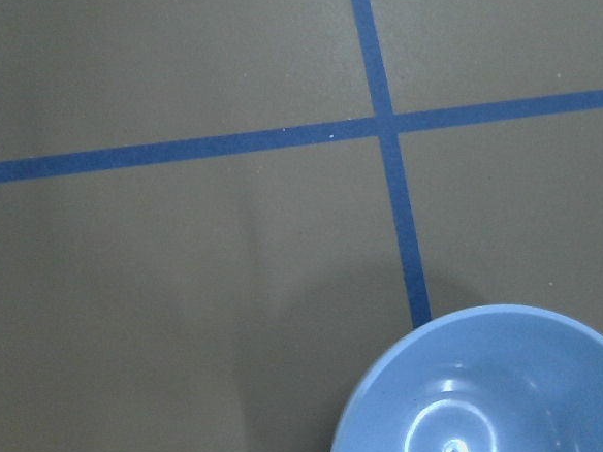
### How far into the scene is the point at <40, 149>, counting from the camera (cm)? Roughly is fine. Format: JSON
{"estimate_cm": 22}

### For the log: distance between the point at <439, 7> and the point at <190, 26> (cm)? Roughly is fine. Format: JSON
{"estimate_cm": 13}

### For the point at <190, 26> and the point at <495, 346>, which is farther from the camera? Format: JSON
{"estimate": "point at <190, 26>"}

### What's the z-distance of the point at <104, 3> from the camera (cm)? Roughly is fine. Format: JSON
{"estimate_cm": 23}

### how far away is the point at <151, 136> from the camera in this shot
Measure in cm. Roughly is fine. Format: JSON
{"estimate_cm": 23}

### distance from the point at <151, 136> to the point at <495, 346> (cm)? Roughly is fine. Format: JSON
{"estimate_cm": 18}

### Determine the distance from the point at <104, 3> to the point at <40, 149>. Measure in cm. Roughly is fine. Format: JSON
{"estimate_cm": 8}

